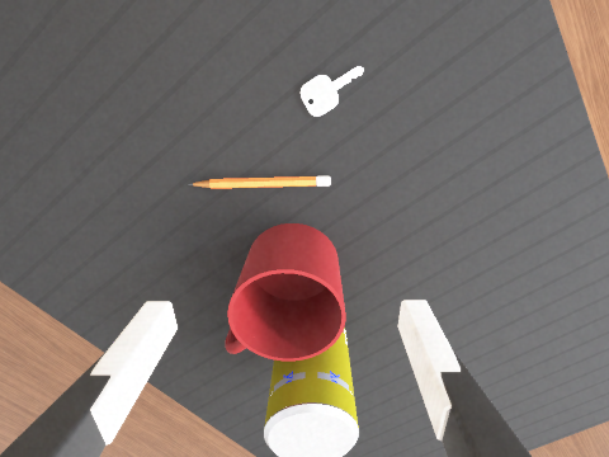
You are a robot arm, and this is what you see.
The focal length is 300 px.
- what depth is the pencil near <264, 182> at
- About 25.3 cm.
- Quick check: how far is the spot at pixel <501, 353> from the mug near <287, 300>?
- ~25.7 cm
- Based on this photo, what's the distance between the spot at pixel <445, 316> and the key near <325, 92>?
- Roughly 25.6 cm.
- farther from camera: the mug near <287, 300> than the can near <312, 405>? (yes/no)
- yes
- How far is the can near <312, 405> located from the pencil near <264, 182>?
- roughly 17.4 cm
